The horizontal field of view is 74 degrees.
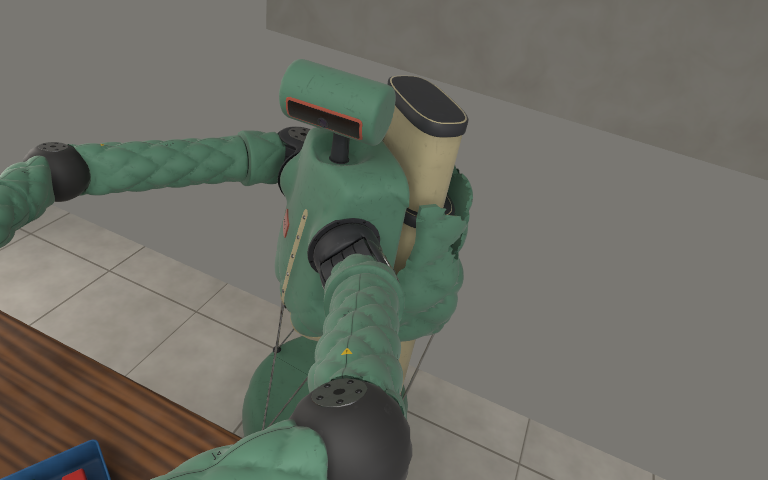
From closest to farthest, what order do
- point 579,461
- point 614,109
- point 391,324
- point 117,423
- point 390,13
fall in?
1. point 391,324
2. point 117,423
3. point 579,461
4. point 614,109
5. point 390,13

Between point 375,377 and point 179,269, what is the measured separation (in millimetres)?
1956

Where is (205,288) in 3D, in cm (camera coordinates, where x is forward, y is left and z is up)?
(217.0, 76.0, -20.7)

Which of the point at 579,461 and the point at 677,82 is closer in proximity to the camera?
the point at 579,461

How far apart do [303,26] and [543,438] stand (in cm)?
439.0

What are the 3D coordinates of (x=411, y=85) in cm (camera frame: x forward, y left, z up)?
(111.3, -6.0, 33.8)

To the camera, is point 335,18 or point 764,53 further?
point 335,18

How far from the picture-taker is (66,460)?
28.44 inches

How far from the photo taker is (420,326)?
124.0cm

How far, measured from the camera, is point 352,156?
1.109 meters

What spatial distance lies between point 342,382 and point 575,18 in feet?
14.031

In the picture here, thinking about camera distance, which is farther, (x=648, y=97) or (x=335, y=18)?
(x=335, y=18)

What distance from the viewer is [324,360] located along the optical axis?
0.548m

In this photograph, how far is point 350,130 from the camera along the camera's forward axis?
935 millimetres

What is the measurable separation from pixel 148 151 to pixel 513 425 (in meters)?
1.522

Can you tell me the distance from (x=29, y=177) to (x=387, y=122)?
65.2cm

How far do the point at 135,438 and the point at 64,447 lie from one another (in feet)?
0.319

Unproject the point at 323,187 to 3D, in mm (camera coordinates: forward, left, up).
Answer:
(1029, 122, 106)

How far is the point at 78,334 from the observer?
1.886m

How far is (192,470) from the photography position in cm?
38.0

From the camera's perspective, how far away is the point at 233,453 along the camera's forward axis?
39.0 centimetres

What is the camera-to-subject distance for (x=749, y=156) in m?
4.002

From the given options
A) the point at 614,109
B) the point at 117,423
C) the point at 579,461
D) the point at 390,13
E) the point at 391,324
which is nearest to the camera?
the point at 391,324
